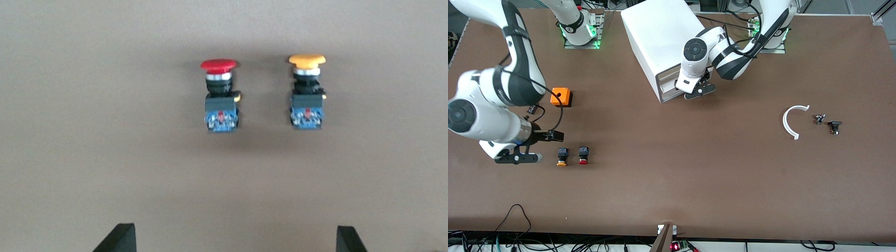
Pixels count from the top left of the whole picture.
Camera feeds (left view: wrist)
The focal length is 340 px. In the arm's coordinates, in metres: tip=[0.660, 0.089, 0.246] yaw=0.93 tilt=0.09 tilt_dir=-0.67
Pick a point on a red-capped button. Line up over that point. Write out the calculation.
Red-capped button: pixel (220, 92)
Where the gripper would land: (250, 118)
Gap right in the picture ~ -0.031 m
Gap up in the picture ~ 0.035 m
Picture right, in the arm's axes = (cos(yaw), sin(yaw)) = (cos(0.93), sin(0.93)) = (0.598, 0.802)
Picture up, in the arm's axes = (-sin(yaw), cos(yaw)) = (-0.802, 0.598)
Move = gap right * picture right + gap up * picture up = -0.031 * (0.598, 0.802) + 0.035 * (-0.802, 0.598) = (-0.047, -0.004) m
Goal = tip + move = (0.660, 0.089) + (-0.047, -0.004) = (0.613, 0.085) m
Length of the move = sqrt((-0.047)**2 + (-0.004)**2) = 0.047 m
Already lined up (within 0.02 m)? 0.047 >= 0.02, so no
